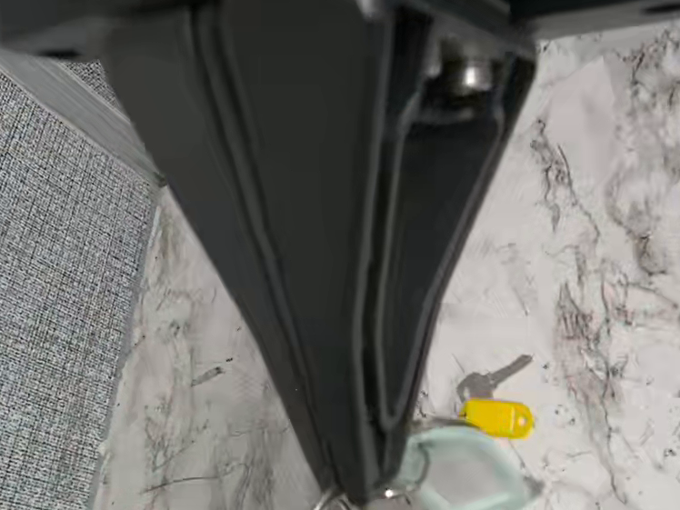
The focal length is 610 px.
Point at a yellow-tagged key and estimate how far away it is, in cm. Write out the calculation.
Pixel: (506, 419)
Opposite edges: (461, 413), (533, 423)
Span in pixels = √((533 - 461)² + (423 - 413)²) = 73 px
True span ≈ 4.5 cm
Distance = focal length × true span / span in pixels = 610 × 4.5 / 73 = 37.6 cm
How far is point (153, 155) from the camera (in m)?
0.089
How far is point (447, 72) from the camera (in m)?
0.095
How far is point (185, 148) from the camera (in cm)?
8.5
